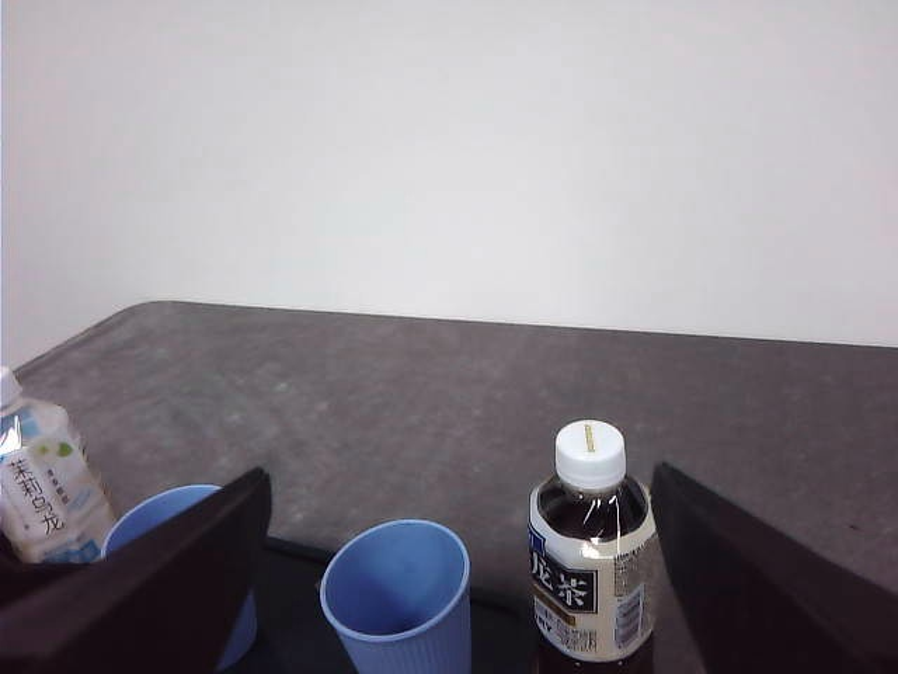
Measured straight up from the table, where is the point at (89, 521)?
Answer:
The point at (89, 521) is 4.1 inches above the table.
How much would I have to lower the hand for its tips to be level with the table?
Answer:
The fingertips are 11.9 inches off the table.
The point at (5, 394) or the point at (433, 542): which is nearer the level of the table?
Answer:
The one that's lower is the point at (433, 542).
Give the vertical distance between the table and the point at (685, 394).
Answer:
Relative to the table, the height of the point at (685, 394) is 0.0 inches.
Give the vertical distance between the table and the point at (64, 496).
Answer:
The point at (64, 496) is 5.2 inches above the table.
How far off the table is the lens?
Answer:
The camera is 15.2 inches above the table.
